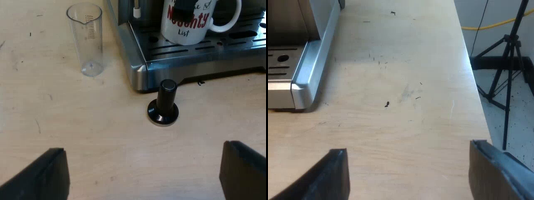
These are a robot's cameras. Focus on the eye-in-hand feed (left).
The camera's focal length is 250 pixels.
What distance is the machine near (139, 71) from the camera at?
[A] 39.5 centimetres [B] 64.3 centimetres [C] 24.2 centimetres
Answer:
A
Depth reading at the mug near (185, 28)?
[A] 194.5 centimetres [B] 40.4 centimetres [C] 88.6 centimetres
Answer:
B
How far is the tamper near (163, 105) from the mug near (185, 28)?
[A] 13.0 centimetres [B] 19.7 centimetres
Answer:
A
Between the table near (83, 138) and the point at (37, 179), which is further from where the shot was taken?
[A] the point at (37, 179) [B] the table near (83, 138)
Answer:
B
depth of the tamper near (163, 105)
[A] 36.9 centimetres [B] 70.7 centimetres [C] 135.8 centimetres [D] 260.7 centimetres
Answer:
A
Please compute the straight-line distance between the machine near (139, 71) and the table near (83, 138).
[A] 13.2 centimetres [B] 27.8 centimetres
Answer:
A
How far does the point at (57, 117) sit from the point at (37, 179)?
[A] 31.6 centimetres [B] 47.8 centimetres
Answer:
A
